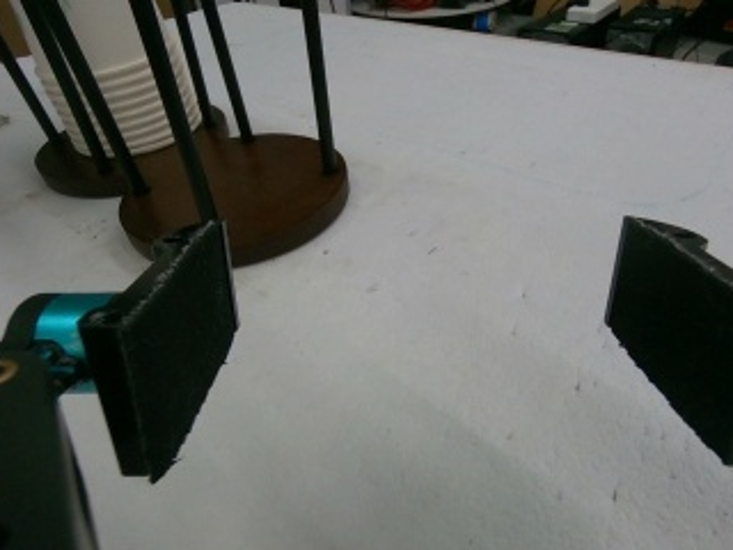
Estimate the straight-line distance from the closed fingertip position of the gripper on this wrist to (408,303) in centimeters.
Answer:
6.9

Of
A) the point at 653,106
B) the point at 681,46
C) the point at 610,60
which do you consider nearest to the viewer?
the point at 653,106

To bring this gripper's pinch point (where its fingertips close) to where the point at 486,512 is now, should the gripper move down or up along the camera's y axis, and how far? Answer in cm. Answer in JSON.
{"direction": "down", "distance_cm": 5.2}

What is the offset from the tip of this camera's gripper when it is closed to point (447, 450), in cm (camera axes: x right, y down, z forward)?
(1.0, 4.1, 2.3)

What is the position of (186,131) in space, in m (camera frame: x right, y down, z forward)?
(-0.062, -0.049, 0.173)

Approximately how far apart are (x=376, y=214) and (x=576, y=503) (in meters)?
0.144

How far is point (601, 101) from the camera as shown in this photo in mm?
301

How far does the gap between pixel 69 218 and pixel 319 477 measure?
197 mm

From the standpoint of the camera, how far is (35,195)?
10.71 inches

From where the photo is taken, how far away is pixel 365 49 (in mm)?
423

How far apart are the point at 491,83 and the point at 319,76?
17.3cm

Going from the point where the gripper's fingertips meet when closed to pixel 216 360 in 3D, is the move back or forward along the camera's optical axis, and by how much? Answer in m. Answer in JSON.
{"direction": "back", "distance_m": 0.018}

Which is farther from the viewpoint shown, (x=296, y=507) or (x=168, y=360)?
(x=296, y=507)

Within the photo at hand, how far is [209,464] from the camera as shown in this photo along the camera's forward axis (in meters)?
0.140

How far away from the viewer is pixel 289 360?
166mm

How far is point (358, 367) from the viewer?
0.161 m

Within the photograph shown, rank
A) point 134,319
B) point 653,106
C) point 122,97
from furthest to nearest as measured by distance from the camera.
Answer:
point 653,106, point 122,97, point 134,319

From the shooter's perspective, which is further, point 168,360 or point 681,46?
point 681,46

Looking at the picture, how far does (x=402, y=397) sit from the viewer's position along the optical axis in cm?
15.0

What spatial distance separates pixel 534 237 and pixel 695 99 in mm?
182

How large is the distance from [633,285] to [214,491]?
4.50 inches

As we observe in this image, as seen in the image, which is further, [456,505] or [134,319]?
[456,505]

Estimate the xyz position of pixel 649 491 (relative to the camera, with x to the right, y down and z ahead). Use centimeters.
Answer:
(7.1, 5.4, 12.1)

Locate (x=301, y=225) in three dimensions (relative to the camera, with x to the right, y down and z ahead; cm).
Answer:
(-2.7, -2.0, 20.8)

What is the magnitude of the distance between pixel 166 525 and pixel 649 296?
0.410 feet

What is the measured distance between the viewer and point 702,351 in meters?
0.077

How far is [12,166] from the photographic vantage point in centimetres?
30.4
